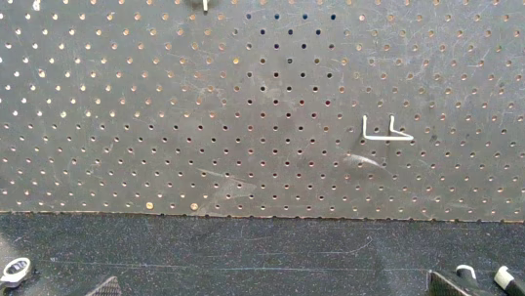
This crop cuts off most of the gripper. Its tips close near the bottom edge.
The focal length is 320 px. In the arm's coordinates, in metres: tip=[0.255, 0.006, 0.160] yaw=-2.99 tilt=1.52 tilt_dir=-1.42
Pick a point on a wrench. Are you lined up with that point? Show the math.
Wrench: pixel (18, 269)
Spot straight below the gripper: below the image
Offset right in the image ≈ -0.243 m
Offset up in the image ≈ 0.134 m
Image right, in the arm's axes = (cos(yaw), sin(yaw)) = (cos(-2.99), sin(-2.99)) = (-0.989, -0.151)
Image up, in the arm's axes = (-sin(yaw), cos(yaw)) = (0.151, -0.989)
Move = offset right · image right + offset up · image up = -0.243 · (-0.989, -0.151) + 0.134 · (0.151, -0.989) = (0.261, -0.096) m
New position = tip + move = (0.255, 0.006) + (0.261, -0.096) = (0.516, -0.090) m
Length of the move = √(0.261² + (-0.096)²) = 0.278 m
Lined up (within 0.02 m)? 0.278 ≥ 0.02, so no
